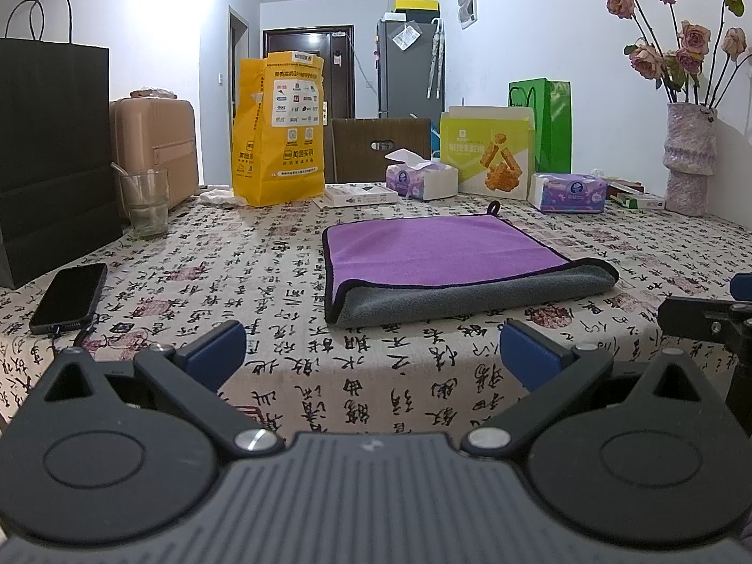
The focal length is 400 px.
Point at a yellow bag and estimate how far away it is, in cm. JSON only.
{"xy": [276, 148], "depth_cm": 74.8}
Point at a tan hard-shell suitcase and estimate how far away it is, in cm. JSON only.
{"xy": [152, 131], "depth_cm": 62.6}
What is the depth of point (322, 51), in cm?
478.1
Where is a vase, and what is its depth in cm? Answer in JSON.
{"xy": [691, 126], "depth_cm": 60.7}
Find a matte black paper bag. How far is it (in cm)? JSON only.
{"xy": [45, 201], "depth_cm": 40.2}
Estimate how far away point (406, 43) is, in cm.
319.4
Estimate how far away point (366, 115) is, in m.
5.00
